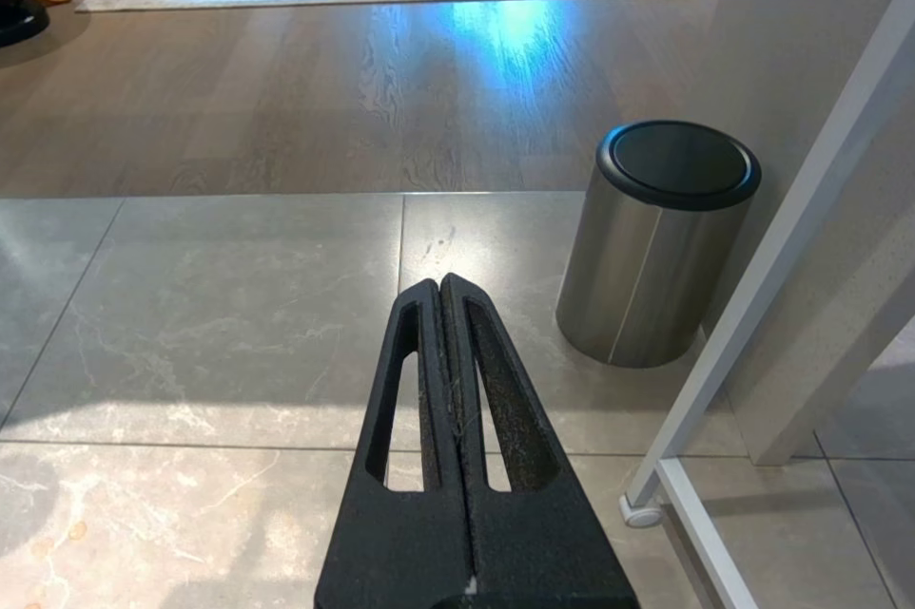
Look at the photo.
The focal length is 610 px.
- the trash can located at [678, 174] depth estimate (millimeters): 780
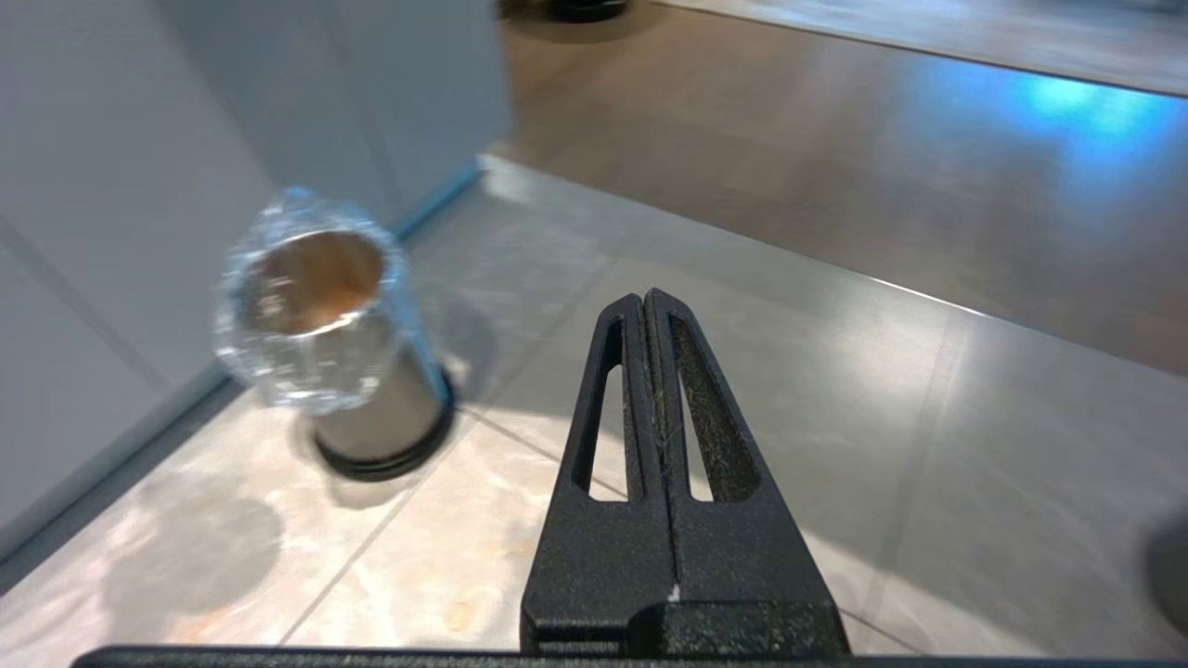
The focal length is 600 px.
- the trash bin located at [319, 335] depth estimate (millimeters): 651
